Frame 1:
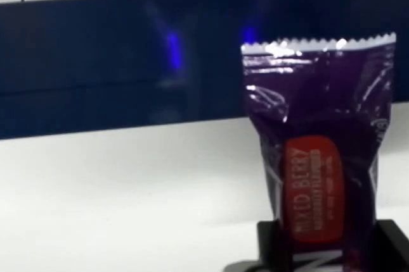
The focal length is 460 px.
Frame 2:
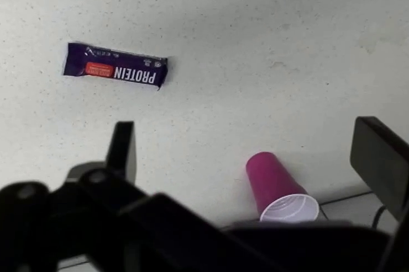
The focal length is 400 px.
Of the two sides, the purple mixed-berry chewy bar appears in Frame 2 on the left.
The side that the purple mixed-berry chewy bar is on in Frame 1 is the right.
